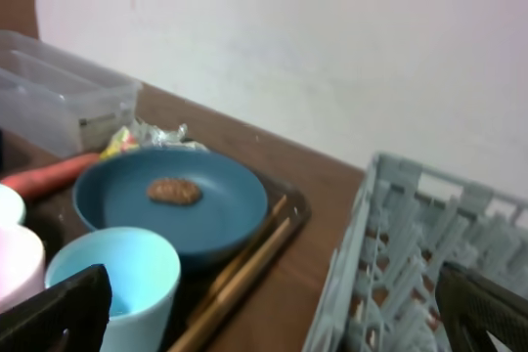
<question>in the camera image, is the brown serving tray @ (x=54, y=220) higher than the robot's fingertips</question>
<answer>yes</answer>
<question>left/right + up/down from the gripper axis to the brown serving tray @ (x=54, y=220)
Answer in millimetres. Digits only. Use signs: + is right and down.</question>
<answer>-237, 112</answer>
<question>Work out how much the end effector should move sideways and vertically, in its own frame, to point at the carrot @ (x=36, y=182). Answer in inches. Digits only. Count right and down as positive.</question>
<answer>-10.4, 3.1</answer>
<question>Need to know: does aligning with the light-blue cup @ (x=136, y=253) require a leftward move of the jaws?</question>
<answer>yes</answer>
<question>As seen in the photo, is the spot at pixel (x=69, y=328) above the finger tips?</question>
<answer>no</answer>
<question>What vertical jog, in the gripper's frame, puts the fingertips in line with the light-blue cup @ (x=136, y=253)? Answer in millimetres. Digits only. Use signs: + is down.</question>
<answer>80</answer>
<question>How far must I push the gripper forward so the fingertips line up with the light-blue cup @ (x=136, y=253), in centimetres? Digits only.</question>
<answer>11.7</answer>
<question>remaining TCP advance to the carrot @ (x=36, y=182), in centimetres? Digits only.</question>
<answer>23.6</answer>
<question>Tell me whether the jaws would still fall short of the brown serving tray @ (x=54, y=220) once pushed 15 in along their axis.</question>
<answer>no</answer>
